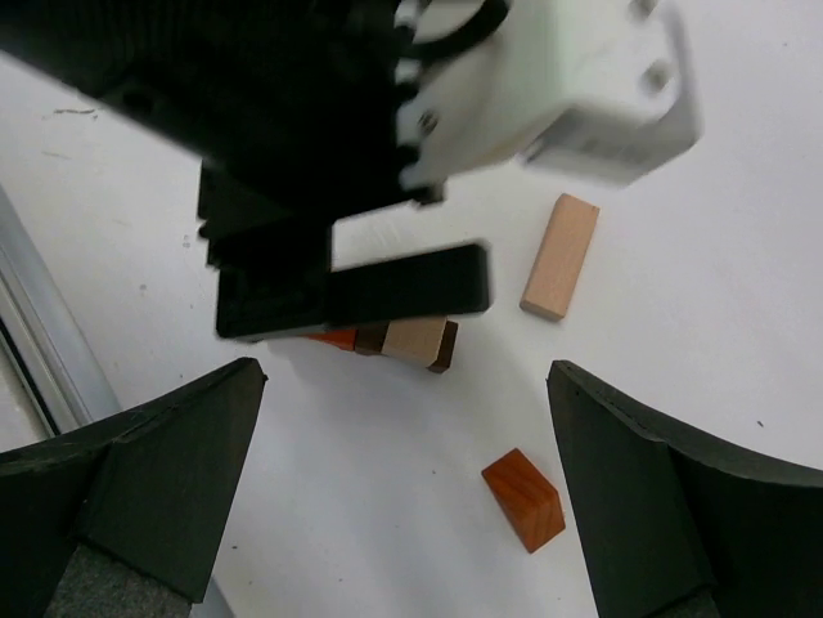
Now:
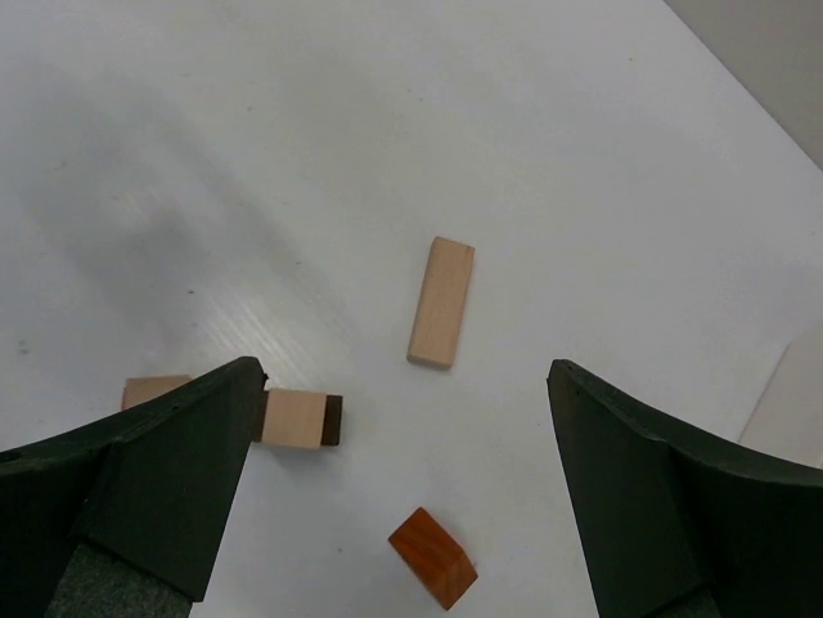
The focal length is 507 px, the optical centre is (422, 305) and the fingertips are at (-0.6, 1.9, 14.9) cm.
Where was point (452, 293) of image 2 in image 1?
[573, 247]
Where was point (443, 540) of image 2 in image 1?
[536, 480]
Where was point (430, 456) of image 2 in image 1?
[532, 400]
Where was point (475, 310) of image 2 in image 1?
[592, 270]
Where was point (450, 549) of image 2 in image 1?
[543, 489]
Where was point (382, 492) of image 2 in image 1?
[484, 423]
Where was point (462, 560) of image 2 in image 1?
[554, 502]
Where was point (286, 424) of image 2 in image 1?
[406, 339]
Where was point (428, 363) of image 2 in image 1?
[541, 311]
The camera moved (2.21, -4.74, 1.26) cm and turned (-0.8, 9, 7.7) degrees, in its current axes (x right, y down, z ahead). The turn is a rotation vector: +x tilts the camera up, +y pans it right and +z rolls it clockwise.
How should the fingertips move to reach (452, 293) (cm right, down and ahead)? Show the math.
In image 1: (573, 247)
Lens distortion: small
With the camera's turn undone = (573, 247) rotated by (0.8, -9, -7.7) degrees = (481, 228)
Disparity in y = 228 − 293 = -65 px
Pixels from centre = 228 − 305 = -77 px
Depth = (focal length × move down − pixels from centre × move ahead) ÷ disparity = (507 × (-4.74) − (-77) × 1.26) ÷ (-65) = (-2403.18 − (-97.02)) ÷ (-65) = -2306.16 ÷ (-65) = 35.5 cm
Right of the camera = (x − centre x) × depth ÷ focal length = (452 − 422) × 35.5 ÷ 507 = 2.1 cm
Down from the camera = (y − centre y) × depth ÷ focal length = (293 − 305) × 35.5 ÷ 507 = -0.8 cm
From the fingertips = (right, down, depth) − fingertips = (2.1, -0.8, 35.5) − (-0.6, 1.9, 14.9) = (2.7, -2.7, 20.6) cm
If I closed now, would that point be between the fingertips? no
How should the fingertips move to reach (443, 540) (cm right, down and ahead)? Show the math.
In image 1: (536, 480)
Lens distortion: small
With the camera's turn undone = (536, 480) rotated by (0.8, -9, -7.7) degrees = (476, 457)
Disparity in y = 457 − 540 = -83 px
Pixels from centre = 457 − 305 = 152 px
Depth = (focal length × move down − pixels from centre × move ahead) ÷ disparity = (507 × (-4.74) − 152 × 1.26) ÷ (-83) = (-2403.18 − 191.52) ÷ (-83) = -2594.7 ÷ (-83) = 31.3 cm
Right of the camera ≈ 1.2 cm
Down from the camera ≈ 14.6 cm
From the fingertips = (right, down, depth) − fingertips = (1.2, 14.6, 31.3) − (-0.6, 1.9, 14.9) = (1.8, 12.7, 16.4) cm
If I closed now, would that point be between the fingertips? no
